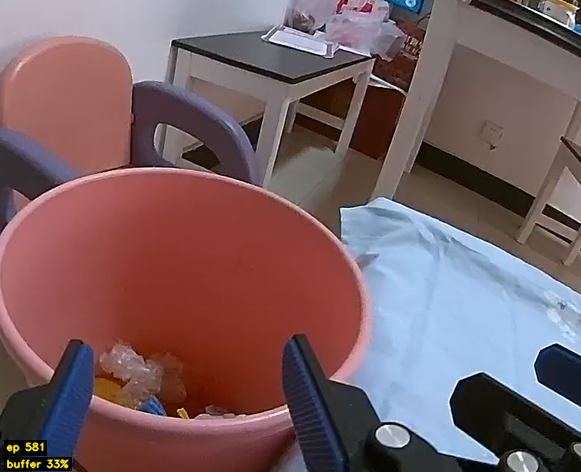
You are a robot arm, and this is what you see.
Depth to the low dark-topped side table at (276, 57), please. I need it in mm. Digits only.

1095

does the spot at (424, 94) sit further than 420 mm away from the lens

Yes.

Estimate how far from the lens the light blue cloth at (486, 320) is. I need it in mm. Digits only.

358

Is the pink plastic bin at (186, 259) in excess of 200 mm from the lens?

Yes.

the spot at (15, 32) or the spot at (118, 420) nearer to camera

spot at (118, 420)

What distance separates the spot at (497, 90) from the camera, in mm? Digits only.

1779

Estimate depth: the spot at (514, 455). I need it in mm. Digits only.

76

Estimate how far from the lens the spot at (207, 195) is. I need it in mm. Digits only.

347

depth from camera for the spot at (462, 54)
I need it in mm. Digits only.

1762

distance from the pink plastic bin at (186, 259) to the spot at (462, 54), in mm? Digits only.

1804

